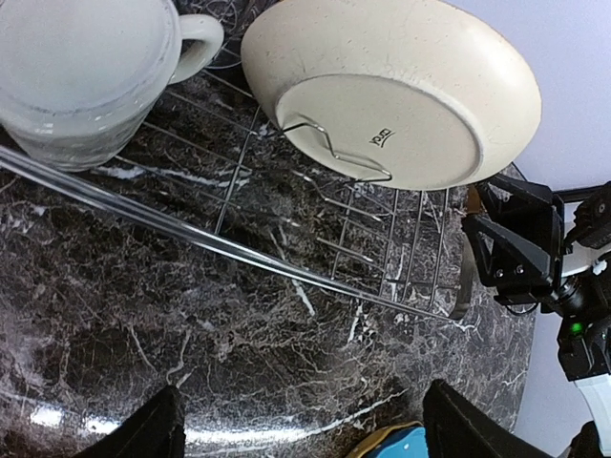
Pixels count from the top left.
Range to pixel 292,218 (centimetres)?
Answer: 28.7
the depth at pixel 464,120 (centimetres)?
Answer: 14.4
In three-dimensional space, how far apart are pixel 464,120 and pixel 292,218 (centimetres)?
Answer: 17.4
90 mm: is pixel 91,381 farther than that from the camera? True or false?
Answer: true
